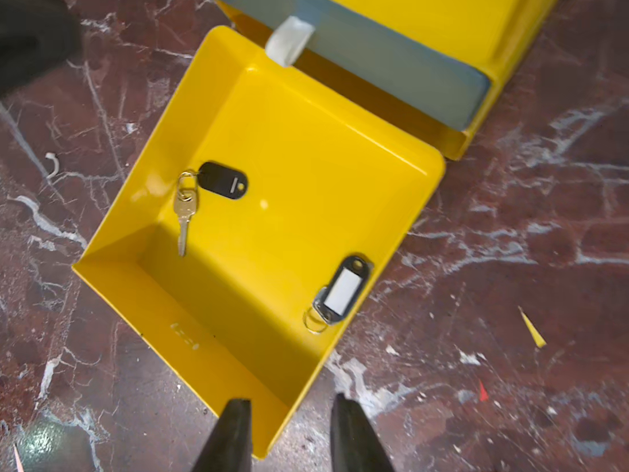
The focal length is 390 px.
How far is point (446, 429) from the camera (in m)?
0.257
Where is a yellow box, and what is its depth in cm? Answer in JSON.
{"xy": [342, 175], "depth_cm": 29.3}
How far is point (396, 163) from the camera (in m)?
0.281
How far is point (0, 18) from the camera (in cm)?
13.0
